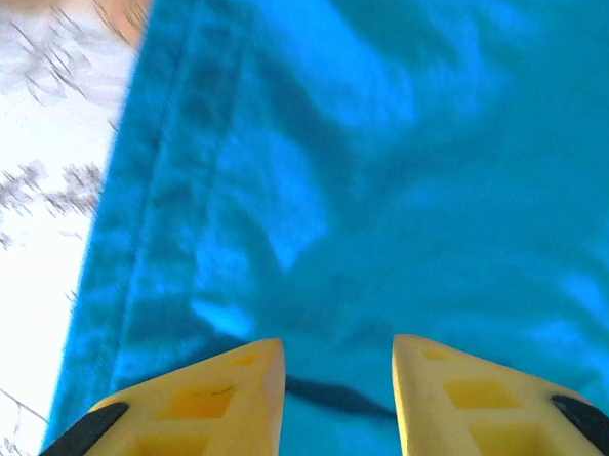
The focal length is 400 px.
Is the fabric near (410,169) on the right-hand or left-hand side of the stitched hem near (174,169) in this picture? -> Right
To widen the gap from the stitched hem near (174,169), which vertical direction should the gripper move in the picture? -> Down
